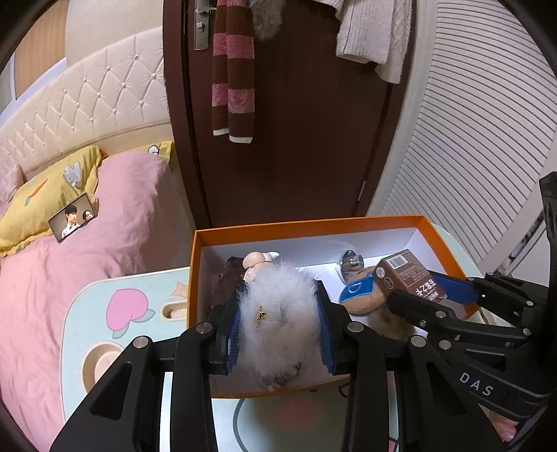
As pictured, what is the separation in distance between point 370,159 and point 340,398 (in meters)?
0.843

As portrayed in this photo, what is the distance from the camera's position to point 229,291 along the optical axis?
0.159 meters

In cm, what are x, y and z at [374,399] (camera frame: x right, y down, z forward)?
(2.7, 4.6, 4.0)

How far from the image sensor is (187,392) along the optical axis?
0.143 ft

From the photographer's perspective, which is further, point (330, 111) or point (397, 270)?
point (330, 111)

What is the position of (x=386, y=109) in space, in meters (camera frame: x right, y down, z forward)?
(0.401, -0.445, 0.605)

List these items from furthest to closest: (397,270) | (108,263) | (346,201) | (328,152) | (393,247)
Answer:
(346,201) > (328,152) > (108,263) > (393,247) > (397,270)

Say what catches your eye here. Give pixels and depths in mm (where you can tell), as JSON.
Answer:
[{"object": "dark wooden door", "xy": [296, 138], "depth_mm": 687}, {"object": "tufted headboard", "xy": [87, 101]}]

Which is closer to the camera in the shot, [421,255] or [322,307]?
[322,307]

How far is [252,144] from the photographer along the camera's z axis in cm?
68.1

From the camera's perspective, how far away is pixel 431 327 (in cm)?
9.0

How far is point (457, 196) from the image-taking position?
0.466 m

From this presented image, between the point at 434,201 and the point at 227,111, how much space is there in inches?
27.75

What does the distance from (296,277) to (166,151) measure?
677mm

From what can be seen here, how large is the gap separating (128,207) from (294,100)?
1.862ft

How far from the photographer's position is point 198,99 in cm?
53.5

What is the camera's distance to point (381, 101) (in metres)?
0.593

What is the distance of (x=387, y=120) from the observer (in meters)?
0.633
